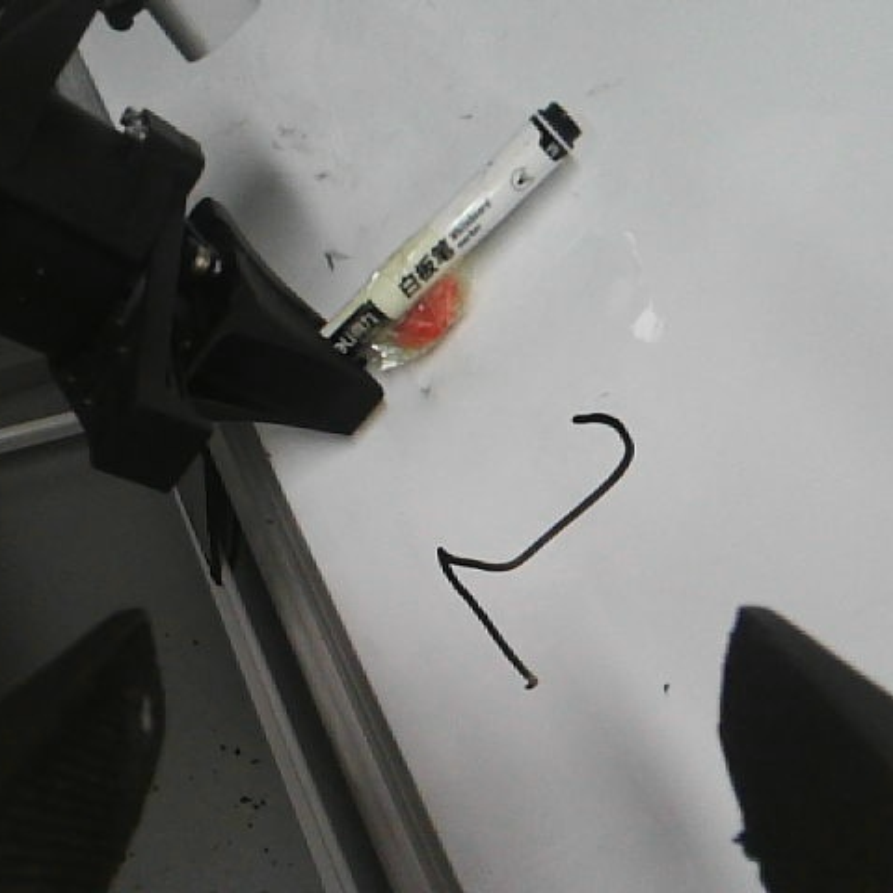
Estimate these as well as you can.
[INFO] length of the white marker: 9.8 cm
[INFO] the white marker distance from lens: 26.3 cm
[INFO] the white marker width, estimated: 1.5 cm
